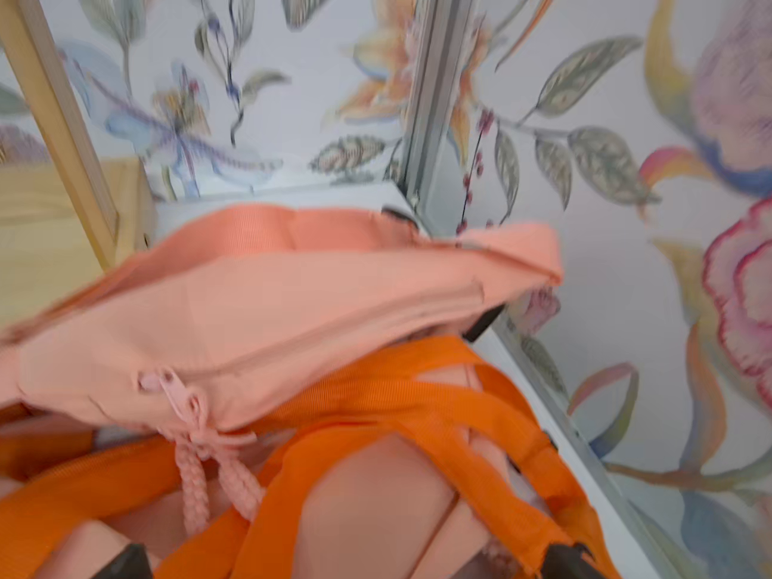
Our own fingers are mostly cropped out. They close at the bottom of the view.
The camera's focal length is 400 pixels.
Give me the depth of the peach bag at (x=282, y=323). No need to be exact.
25 cm
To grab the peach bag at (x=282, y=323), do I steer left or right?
Left
